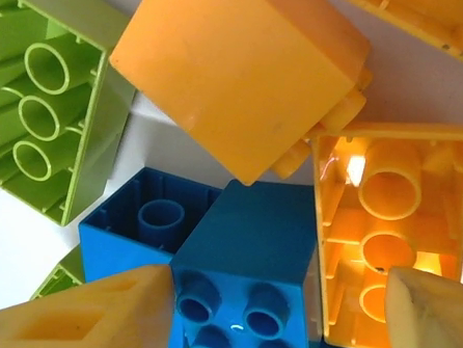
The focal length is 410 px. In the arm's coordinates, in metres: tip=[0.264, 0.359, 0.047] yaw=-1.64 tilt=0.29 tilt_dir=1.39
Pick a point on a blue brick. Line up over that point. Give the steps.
Blue brick: pixel (245, 269)
Where the gripper would land: (280, 285)
Error right in the picture ≈ -0.007 m
Error up in the picture ≈ 0.006 m
Picture right, in the arm's axes = (cos(yaw), sin(yaw)) = (cos(-1.64), sin(-1.64)) = (-0.069, -0.998)
Picture up, in the arm's axes = (-sin(yaw), cos(yaw)) = (0.998, -0.069)
Move = error right · picture right + error up · picture up = -0.007 · (-0.069, -0.998) + 0.006 · (0.998, -0.069) = (0.006, 0.007) m
Goal = tip + move = (0.264, 0.359) + (0.006, 0.007) = (0.270, 0.366) m
Length of the move = √(0.006² + 0.007²) = 0.009 m
Lined up before the move (within 0.02 m)? 0.009 < 0.02, so yes
